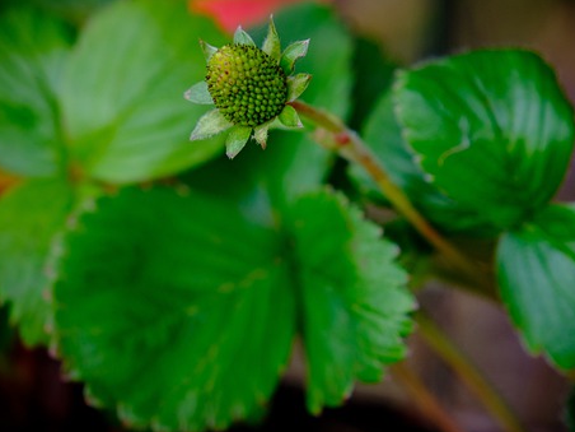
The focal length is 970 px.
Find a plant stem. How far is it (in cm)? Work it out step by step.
Location: (394, 195)
Endpoints: (300, 101), (494, 297)
Size in the image = sqrt((494 - 300)**2 + (297 - 101)**2) = 276 px
Physical size ~ 4.2 cm
Distance = focal length * physical size / size in the image = 970 * 4.2 / 276 = 14.8 cm
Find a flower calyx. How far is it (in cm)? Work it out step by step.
Location: (248, 89)
Endpoints: (197, 139), (308, 40)
Size in the image = sqrt((308 - 197)**2 + (139 - 40)**2) = 149 px
Physical size ~ 1.9 cm
Distance = focal length * physical size / size in the image = 970 * 1.9 / 149 = 12.4 cm
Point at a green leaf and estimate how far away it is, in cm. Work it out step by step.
Location: (173, 310)
Endpoints: (94, 210), (257, 409)
Size in the image = sqrt((257 - 94)**2 + (409 - 210)**2) = 257 px
Physical size ~ 4.2 cm
Distance = focal length * physical size / size in the image = 970 * 4.2 / 257 = 15.9 cm
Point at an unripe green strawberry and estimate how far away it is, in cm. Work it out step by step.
Location: (246, 84)
Endpoints: (216, 51), (275, 116)
Size in the image = sqrt((275 - 216)**2 + (116 - 51)**2) = 88 px
Physical size ~ 1.1 cm
Distance = focal length * physical size / size in the image = 970 * 1.1 / 88 = 12.1 cm
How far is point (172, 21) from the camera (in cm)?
16.9
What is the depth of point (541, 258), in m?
0.146
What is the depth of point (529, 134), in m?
0.146
